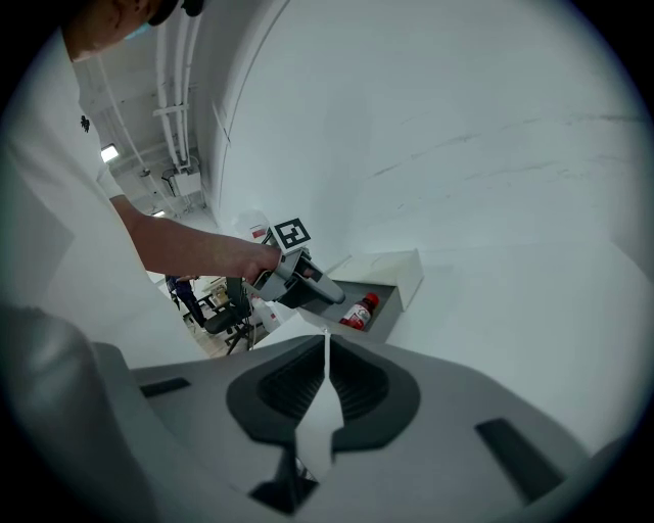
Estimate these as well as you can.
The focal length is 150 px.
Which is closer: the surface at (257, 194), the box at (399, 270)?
The nearer one is the box at (399, 270).
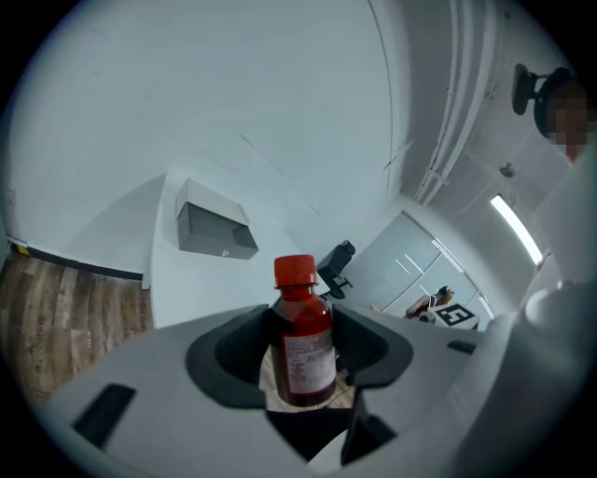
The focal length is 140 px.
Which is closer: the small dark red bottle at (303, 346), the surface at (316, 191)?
The nearer one is the small dark red bottle at (303, 346).
